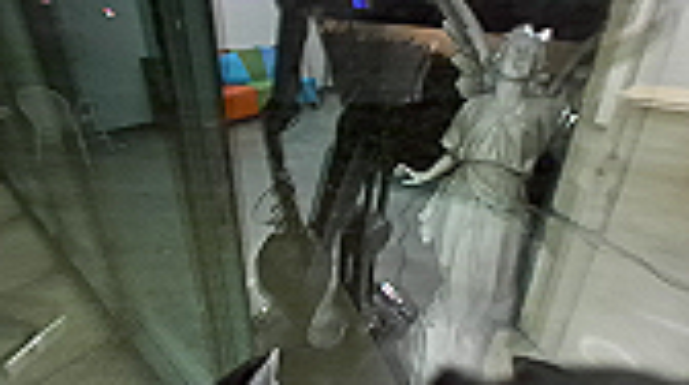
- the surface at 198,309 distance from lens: 0.92 metres
